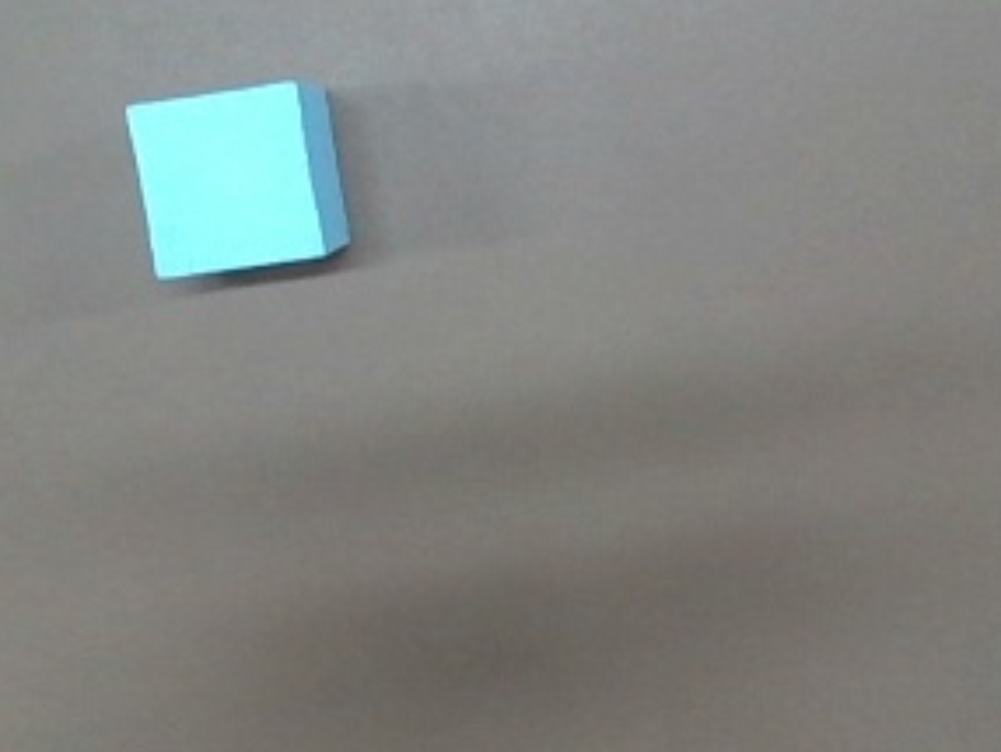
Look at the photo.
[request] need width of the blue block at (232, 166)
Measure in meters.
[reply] 0.065 meters
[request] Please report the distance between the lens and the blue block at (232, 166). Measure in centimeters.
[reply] 46.2 centimeters
